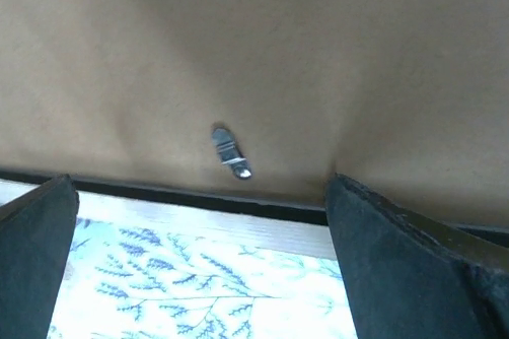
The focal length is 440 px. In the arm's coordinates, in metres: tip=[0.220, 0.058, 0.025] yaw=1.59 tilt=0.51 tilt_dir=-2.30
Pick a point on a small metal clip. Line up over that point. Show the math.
Small metal clip: at (229, 155)
Spot straight below the gripper: (219, 157)
Gap right in the image ≈ 0.004 m
Gap up in the image ≈ 0.002 m
Image right, in the arm's axes = (cos(yaw), sin(yaw)) = (cos(1.59), sin(1.59)) = (-0.019, 1.000)
Image up, in the arm's axes = (-sin(yaw), cos(yaw)) = (-1.000, -0.019)
Move = gap right × image right + gap up × image up = 0.004 × (-0.019, 1.000) + 0.002 × (-1.000, -0.019) = (-0.002, 0.004) m
New position = tip + move = (0.220, 0.058) + (-0.002, 0.004) = (0.218, 0.062) m
Length of the move = √((-0.002)² + 0.004²) = 0.004 m
Lined up already (within 0.02 m)? 0.004 < 0.02, so yes
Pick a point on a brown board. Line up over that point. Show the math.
Brown board: at (382, 21)
Spot straight below the gripper: (219, 157)
Gap right in the image ≈ 0.047 m
Gap up in the image ≈ 0.055 m
Image right, in the arm's axes = (cos(yaw), sin(yaw)) = (cos(1.59), sin(1.59)) = (-0.019, 1.000)
Image up, in the arm's axes = (-sin(yaw), cos(yaw)) = (-1.000, -0.019)
Move = gap right × image right + gap up × image up = 0.047 × (-0.019, 1.000) + 0.055 × (-1.000, -0.019) = (-0.056, 0.046) m
New position = tip + move = (0.220, 0.058) + (-0.056, 0.046) = (0.164, 0.104) m
Length of the move = √((-0.056)² + 0.046²) = 0.072 m
Lined up already (within 0.02 m)? 0.072 ≥ 0.02, so no
